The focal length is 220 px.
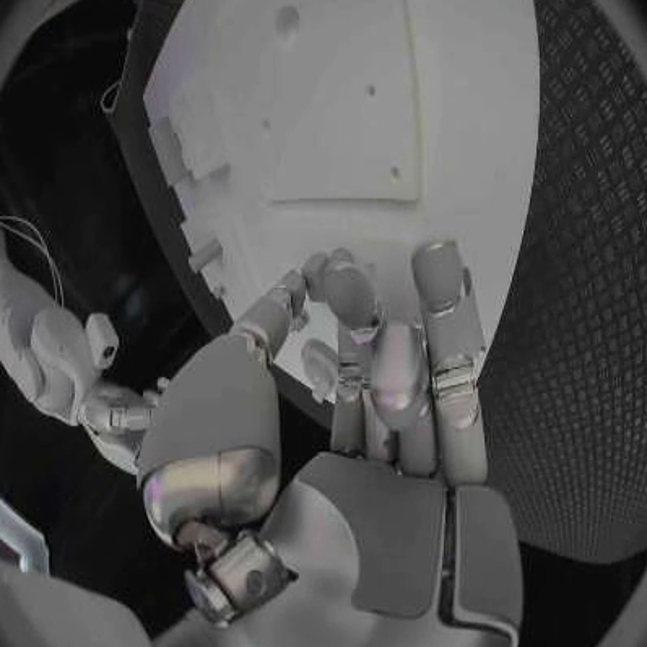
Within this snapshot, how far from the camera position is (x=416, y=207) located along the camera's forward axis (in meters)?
0.101

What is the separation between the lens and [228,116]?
129 millimetres

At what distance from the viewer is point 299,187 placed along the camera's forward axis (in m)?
0.125

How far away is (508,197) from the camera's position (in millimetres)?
71

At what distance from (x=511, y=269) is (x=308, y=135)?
0.119 metres

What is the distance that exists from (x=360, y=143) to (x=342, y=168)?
1.5 centimetres

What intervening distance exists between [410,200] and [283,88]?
8.5cm

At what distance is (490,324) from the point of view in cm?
10.7

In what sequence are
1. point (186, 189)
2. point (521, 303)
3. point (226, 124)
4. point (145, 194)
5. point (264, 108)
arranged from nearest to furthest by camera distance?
1. point (521, 303)
2. point (264, 108)
3. point (226, 124)
4. point (186, 189)
5. point (145, 194)

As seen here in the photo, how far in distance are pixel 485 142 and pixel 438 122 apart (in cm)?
2.2

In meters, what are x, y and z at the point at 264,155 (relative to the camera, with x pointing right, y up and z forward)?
(-0.039, 0.089, 0.127)

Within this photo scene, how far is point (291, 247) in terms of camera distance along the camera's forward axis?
6.59 inches

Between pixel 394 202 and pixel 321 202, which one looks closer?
pixel 394 202

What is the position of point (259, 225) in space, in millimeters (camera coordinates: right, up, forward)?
(-55, 67, 177)

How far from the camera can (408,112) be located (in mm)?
71

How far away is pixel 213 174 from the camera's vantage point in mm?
175

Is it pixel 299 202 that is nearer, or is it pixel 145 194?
pixel 299 202

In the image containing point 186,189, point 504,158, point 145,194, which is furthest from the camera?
point 145,194

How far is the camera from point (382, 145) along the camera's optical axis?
3.36 inches

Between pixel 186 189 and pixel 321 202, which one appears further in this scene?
pixel 186 189

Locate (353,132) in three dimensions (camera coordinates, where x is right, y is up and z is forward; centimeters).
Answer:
(1.4, 7.3, 8.9)

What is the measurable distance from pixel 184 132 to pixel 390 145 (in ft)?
0.604

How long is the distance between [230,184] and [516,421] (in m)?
0.283
